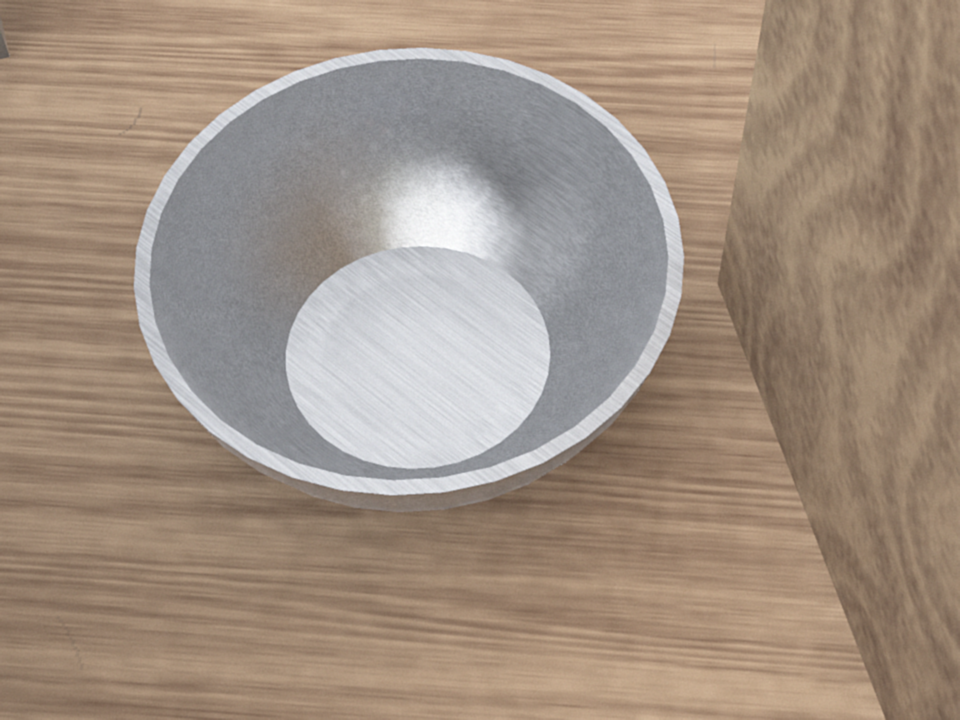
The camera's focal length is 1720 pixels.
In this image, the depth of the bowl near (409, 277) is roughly 38 cm.
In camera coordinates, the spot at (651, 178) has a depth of 35 cm.
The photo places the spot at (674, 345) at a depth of 37 cm.
